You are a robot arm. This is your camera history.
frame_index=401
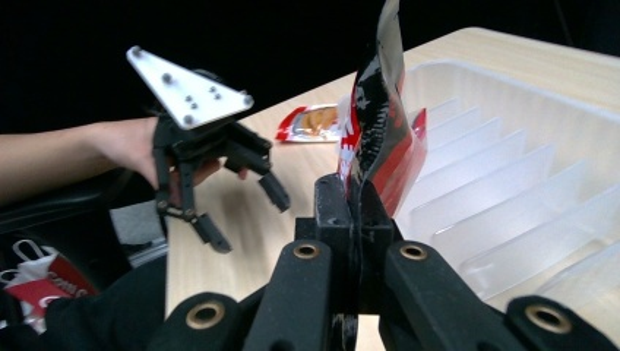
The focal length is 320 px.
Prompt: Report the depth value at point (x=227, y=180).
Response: 16.7 inches

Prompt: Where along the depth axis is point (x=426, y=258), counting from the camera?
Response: 2.7 inches

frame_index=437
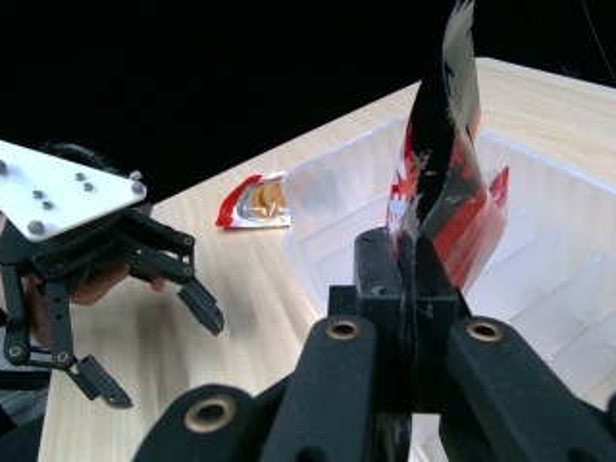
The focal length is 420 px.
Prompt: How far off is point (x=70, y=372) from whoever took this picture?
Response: 9.9 inches

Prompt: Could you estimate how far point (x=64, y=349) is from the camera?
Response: 9.8 inches

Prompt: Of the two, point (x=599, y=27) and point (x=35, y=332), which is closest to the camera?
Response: point (x=35, y=332)

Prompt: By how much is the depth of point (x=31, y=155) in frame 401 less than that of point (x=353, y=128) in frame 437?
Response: 7.1 inches

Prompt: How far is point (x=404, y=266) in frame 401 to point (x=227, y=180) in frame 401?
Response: 15.0 inches

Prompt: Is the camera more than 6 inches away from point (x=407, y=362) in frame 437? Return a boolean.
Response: false

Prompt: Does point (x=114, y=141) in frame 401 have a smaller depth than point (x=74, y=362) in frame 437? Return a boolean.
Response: false

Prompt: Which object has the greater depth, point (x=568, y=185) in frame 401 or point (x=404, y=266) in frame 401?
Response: point (x=568, y=185) in frame 401

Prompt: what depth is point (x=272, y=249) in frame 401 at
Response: 12.4 inches

